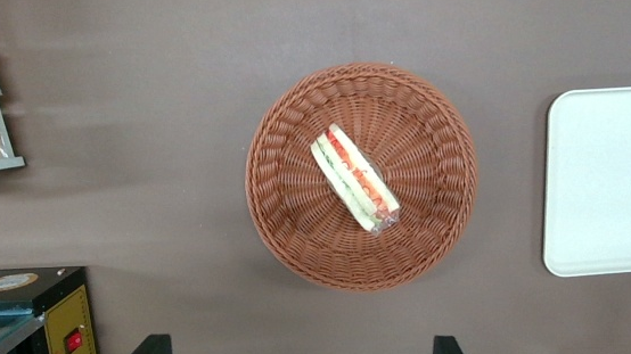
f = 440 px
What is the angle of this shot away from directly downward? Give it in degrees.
9°
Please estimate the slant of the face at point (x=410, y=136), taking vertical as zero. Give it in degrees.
90°
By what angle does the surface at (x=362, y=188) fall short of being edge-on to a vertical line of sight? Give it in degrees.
48°
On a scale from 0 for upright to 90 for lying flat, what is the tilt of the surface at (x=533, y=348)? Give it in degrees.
90°
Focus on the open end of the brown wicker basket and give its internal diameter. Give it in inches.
10.7 inches
